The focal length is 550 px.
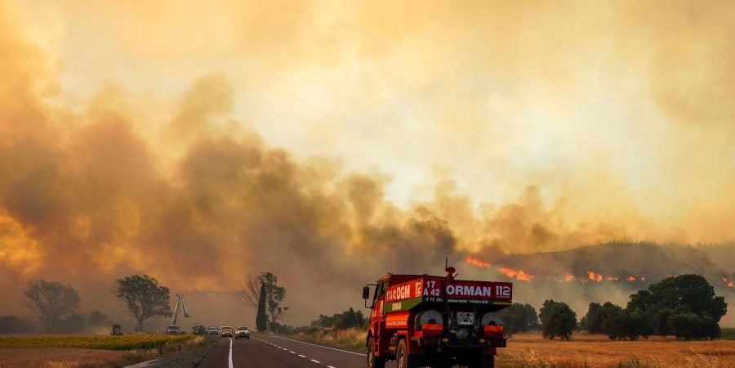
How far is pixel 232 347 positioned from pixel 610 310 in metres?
52.4

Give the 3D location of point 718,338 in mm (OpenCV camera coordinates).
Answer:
(40459, 17851, 63438)

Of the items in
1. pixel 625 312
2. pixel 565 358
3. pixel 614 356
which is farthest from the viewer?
pixel 625 312

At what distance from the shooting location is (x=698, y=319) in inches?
2507

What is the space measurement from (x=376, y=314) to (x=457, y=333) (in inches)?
196

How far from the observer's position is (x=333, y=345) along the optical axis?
5269 cm

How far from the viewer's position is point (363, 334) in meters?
52.1

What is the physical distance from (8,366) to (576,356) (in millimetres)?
31917

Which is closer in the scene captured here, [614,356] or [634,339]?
[614,356]

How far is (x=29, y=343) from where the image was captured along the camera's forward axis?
70.5 m

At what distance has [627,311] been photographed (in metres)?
73.2

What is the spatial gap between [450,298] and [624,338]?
62.3 m

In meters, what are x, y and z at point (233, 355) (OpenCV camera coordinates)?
(-8.72, 11.10, 35.69)

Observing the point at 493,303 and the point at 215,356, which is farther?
the point at 215,356

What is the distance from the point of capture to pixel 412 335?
16516 millimetres

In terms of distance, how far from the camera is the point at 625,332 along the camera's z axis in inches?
2689

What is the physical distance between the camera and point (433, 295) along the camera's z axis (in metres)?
16.0

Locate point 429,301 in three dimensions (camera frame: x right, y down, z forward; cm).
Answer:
(182, 341, 1600)

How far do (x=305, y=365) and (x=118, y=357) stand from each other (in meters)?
18.7

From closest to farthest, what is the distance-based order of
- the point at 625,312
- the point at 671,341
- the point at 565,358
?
the point at 565,358, the point at 671,341, the point at 625,312

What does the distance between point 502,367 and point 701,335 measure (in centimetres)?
5138

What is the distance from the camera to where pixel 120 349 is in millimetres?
53656

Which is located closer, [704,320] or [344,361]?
[344,361]
